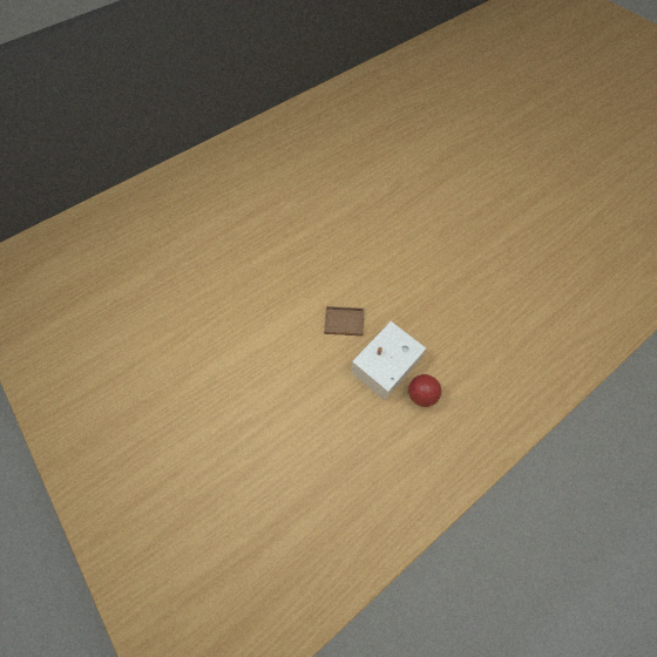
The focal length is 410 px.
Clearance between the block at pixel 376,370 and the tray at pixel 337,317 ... 0.031 meters
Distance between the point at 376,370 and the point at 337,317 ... 0.155 meters
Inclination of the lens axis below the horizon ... 64°
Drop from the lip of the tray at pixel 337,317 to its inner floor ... 0.009 meters
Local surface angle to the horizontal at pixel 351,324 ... 0°
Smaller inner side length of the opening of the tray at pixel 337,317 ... 0.052 meters
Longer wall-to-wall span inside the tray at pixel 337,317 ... 0.072 meters
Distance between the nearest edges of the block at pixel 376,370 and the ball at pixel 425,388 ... 0.015 meters
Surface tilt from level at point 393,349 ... 0°
